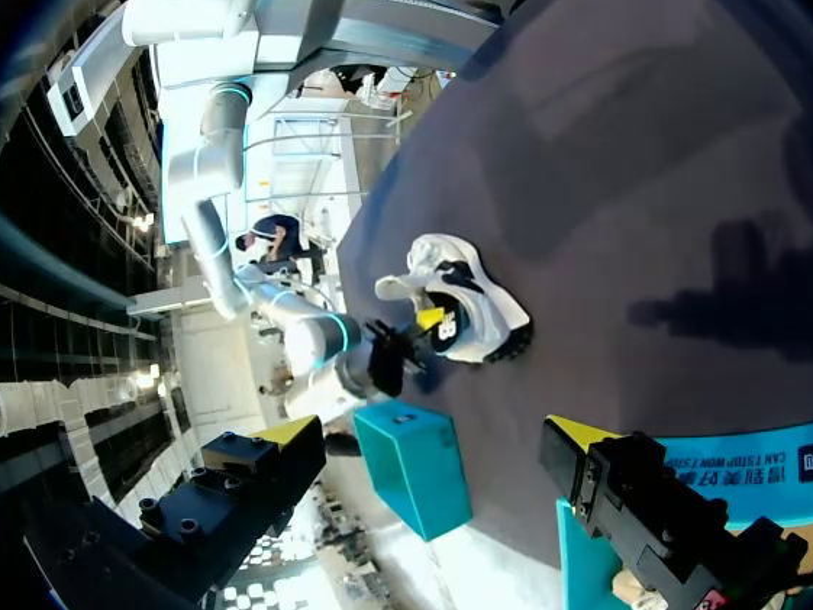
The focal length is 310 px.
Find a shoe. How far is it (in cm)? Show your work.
Position in the image: (458, 306)
Opposite edges: (428, 337), (487, 275)
Size in the image = sqrt((487 - 428)^2 + (337 - 275)^2) = 86 px
Physical size: about 13.4 cm
Depth = focal length * physical size / size in the image = 310 * 13.4 / 86 = 48.3 cm
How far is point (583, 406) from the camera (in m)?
0.36
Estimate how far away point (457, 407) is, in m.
0.62
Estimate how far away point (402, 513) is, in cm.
69.2
